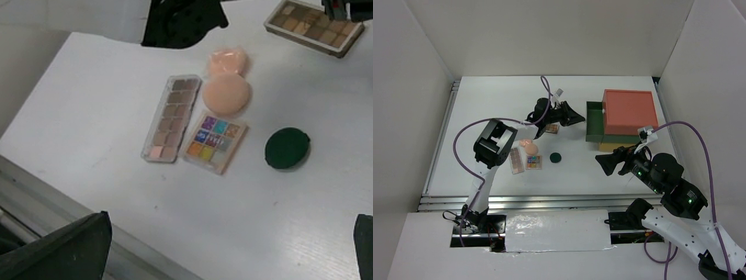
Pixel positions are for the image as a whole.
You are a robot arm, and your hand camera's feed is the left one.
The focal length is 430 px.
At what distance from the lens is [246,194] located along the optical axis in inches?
19.03

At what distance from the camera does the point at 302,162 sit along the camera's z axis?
18.21 inches

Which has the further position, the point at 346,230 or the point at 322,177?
the point at 322,177

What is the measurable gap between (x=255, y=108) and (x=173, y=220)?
170 millimetres

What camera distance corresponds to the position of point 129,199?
0.58 meters

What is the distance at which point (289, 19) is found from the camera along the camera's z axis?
56.5 cm

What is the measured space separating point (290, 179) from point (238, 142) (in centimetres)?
8.8

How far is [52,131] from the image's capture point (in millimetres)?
745

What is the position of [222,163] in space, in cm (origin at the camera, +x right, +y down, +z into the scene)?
(4.3, 2.8, 51.8)

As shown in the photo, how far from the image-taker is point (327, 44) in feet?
1.68

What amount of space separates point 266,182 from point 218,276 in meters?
0.12

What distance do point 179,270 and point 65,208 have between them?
0.23m

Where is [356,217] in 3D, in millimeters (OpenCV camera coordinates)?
(166, 75, 402)

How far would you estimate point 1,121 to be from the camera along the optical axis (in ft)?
2.85

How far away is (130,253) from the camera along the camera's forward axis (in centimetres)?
53.5

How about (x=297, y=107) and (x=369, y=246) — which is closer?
(x=369, y=246)

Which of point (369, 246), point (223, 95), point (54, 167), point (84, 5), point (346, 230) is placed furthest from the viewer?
point (54, 167)
